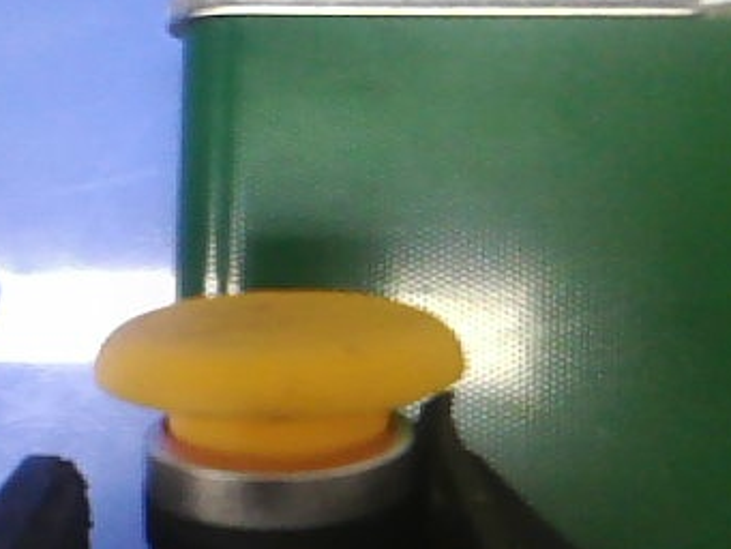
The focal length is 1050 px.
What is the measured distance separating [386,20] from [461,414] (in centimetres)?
6.3

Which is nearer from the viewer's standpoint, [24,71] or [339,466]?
[339,466]

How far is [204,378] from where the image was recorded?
0.104m

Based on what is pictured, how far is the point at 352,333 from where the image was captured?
112mm

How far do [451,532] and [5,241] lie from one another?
14.9 centimetres

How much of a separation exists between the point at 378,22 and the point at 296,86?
0.016m

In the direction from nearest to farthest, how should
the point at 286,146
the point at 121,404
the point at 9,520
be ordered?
the point at 9,520
the point at 286,146
the point at 121,404

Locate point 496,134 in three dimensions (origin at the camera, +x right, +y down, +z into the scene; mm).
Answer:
(20, -22, 169)

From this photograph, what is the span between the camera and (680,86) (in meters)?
0.171

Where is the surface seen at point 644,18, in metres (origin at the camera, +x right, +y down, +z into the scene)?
(0.043, -0.040, 0.171)

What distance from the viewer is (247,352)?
10.6cm

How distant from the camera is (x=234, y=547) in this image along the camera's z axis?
0.103 m

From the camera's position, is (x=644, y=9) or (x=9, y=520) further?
(x=644, y=9)

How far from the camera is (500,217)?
169 millimetres

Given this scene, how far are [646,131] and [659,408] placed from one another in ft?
0.141

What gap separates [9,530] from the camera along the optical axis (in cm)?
9.8

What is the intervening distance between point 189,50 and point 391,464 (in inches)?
3.61

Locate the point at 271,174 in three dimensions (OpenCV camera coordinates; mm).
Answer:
(-15, -16, 166)

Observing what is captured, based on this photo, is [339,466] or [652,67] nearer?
[339,466]

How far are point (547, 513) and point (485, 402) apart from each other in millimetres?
20

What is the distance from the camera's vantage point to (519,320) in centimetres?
16.9

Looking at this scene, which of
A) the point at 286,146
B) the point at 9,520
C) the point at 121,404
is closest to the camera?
the point at 9,520

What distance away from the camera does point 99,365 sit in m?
0.113
